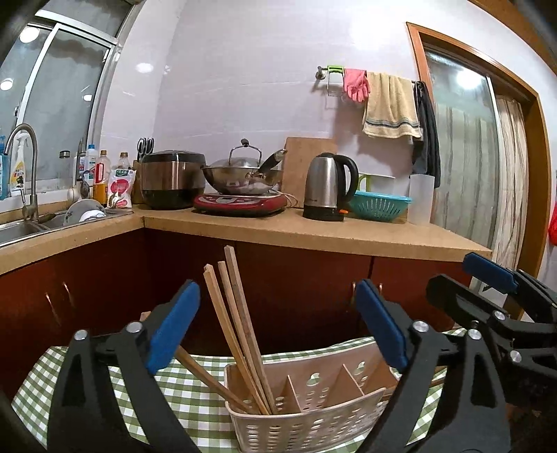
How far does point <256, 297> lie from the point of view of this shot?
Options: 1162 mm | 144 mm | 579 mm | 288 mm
579 mm
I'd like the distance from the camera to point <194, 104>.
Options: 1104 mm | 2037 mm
1104 mm
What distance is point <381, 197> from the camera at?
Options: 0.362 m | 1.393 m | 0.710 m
0.710 m
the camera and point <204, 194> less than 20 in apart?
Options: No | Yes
No
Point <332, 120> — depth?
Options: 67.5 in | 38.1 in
38.1 in
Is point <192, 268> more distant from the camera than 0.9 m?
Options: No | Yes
No
